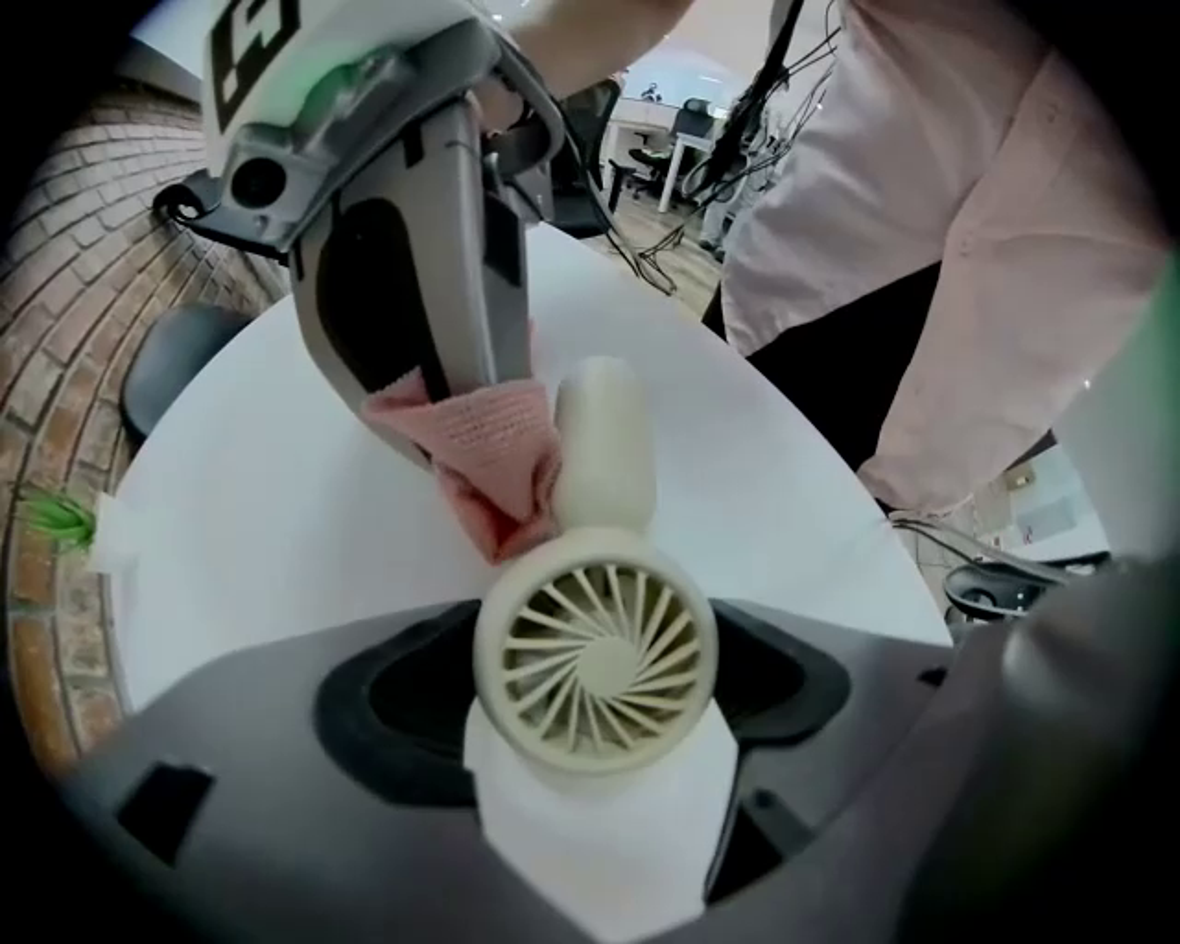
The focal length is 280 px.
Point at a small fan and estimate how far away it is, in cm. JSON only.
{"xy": [596, 637], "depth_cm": 8.0}
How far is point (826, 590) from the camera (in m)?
0.121
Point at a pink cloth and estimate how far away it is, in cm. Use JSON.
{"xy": [493, 447], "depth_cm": 7.1}
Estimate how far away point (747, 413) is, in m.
0.158
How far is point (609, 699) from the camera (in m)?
0.077
